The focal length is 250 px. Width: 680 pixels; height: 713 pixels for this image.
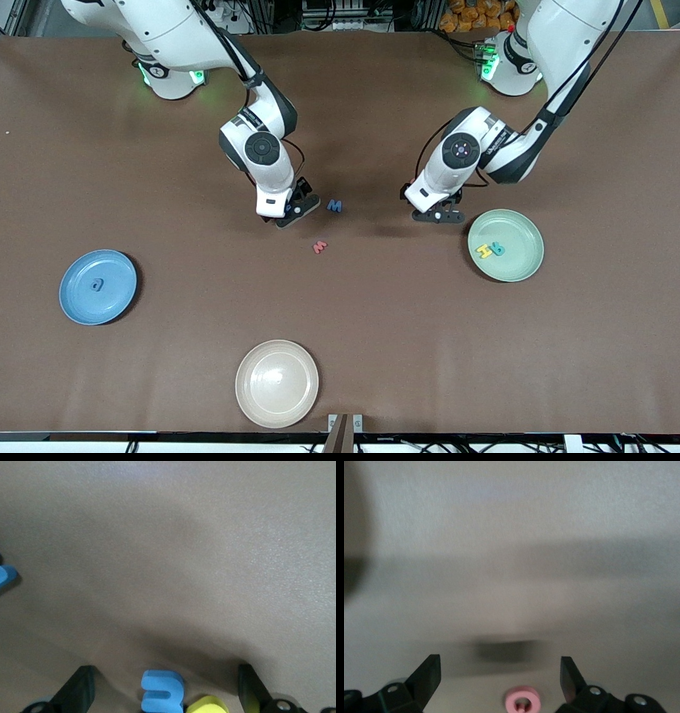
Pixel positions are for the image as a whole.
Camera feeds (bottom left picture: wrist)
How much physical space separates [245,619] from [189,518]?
0.210 ft

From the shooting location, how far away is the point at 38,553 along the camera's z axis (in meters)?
0.140

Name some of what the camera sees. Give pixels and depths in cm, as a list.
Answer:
- blue letter (162,700): 14.0 cm

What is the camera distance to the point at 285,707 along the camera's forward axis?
99 millimetres

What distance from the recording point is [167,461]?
0.126m

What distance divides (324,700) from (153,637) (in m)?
0.106

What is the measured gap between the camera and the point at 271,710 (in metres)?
0.099

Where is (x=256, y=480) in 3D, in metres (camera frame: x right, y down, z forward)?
(0.046, -0.056, 0.123)

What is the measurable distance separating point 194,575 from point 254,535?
0.038 metres

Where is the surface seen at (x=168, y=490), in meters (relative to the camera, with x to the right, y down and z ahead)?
(0.000, -0.051, 0.128)

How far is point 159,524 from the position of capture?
0.131m

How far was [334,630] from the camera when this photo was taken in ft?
0.433

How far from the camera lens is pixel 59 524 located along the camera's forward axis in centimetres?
13.6

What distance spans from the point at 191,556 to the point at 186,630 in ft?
0.137

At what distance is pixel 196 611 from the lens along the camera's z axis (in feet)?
0.450

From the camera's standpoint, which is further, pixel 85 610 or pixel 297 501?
pixel 85 610
